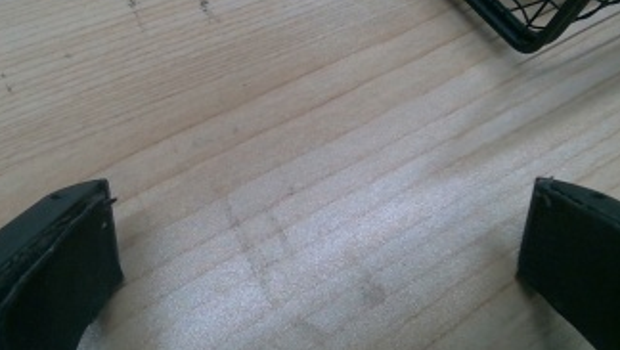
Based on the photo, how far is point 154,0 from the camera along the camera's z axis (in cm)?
13.1

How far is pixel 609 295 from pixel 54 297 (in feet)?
0.295

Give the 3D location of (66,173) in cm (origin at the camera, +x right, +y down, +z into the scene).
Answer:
(-6.4, 0.0, 10.3)

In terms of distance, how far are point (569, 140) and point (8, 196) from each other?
0.492 ft

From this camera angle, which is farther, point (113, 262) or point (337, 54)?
point (337, 54)

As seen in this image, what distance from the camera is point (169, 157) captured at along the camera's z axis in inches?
4.22

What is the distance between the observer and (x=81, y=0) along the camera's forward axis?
5.10 inches

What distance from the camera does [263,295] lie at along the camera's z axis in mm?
94

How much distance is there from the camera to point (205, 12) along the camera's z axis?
0.131m

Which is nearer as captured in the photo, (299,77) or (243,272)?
(243,272)

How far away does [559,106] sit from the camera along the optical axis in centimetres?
12.4

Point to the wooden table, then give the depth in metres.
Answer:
(270, 132), 0.113 metres

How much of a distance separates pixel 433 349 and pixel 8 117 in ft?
0.409

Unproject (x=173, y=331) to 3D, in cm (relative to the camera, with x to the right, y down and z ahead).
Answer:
(-3.0, 3.5, 8.9)

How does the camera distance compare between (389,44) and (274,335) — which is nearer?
(274,335)

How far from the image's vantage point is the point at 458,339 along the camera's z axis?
9.4 centimetres

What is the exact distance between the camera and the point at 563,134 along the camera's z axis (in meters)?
0.120
